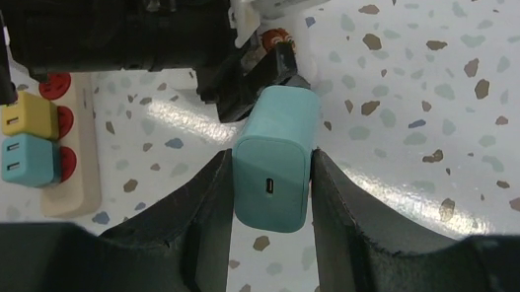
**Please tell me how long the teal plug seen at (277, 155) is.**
5.6 cm.

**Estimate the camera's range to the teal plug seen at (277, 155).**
12.9 cm.

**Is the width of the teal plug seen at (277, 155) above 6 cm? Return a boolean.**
False

